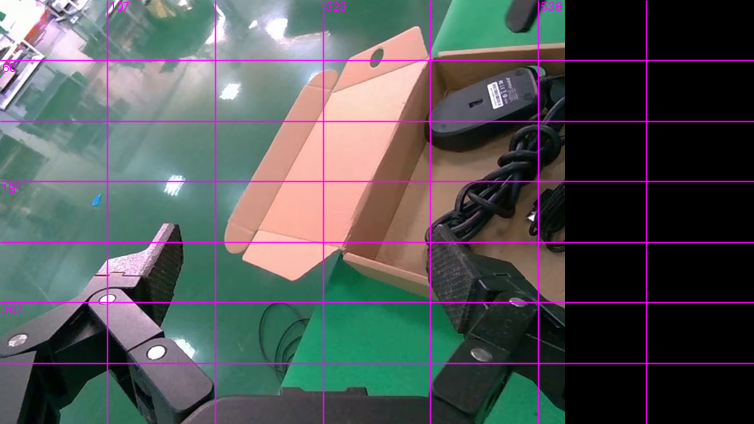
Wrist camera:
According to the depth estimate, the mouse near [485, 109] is 0.4 m from the camera.
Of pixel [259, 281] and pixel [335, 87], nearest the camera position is pixel [335, 87].
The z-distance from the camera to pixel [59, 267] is 2.4 m.
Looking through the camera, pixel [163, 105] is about 2.6 m away.
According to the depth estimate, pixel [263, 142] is 1.9 m from the camera.
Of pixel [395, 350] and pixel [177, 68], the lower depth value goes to pixel [395, 350].
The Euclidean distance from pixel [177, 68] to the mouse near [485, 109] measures 2.8 m.
